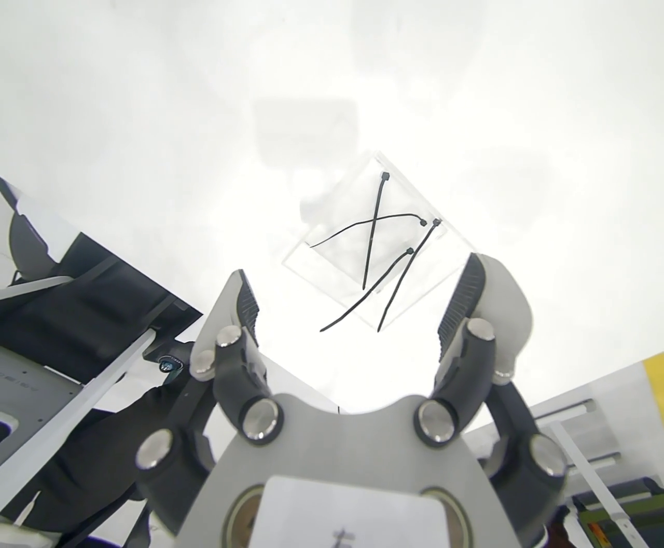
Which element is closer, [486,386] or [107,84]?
[486,386]

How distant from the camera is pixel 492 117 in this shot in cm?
15.1

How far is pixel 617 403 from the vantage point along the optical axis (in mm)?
1295

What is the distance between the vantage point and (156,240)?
0.193m

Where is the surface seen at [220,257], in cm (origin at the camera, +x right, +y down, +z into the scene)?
(-11.4, 0.1, 20.1)

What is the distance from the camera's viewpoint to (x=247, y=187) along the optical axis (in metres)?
0.174

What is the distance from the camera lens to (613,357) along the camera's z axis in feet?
0.797

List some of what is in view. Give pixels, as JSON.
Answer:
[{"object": "small clear tray", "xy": [333, 258]}]

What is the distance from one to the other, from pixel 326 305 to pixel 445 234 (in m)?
0.126

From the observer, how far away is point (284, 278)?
21.0 cm

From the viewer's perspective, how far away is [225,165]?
0.549 ft

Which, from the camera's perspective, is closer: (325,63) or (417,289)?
(325,63)

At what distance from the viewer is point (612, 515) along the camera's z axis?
40.96 inches

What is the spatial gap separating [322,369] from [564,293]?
0.251m

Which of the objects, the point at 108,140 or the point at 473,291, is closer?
the point at 473,291

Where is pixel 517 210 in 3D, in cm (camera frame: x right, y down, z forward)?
(12.8, -3.5, 17.8)

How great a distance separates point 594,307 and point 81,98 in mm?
434

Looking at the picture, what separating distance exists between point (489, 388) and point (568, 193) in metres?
0.179
